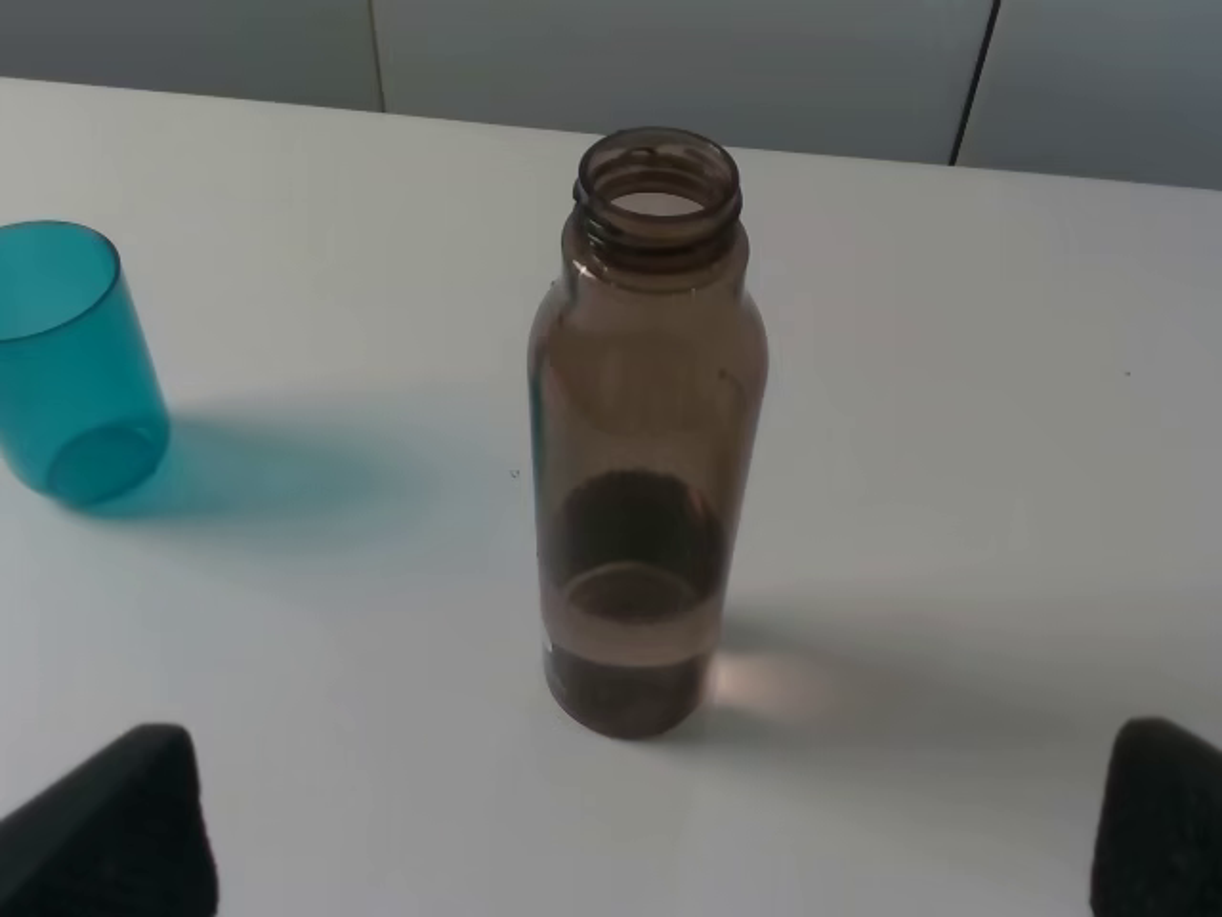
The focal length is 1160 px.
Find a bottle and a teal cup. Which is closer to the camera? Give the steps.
Bottle: pixel (648, 440), depth ≈ 29.6 cm
Teal cup: pixel (67, 365), depth ≈ 42.0 cm
Comparison: 29.6 < 42.0
Closer: bottle
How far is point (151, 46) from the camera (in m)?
0.782
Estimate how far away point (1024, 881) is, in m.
0.382
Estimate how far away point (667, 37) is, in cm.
73.8
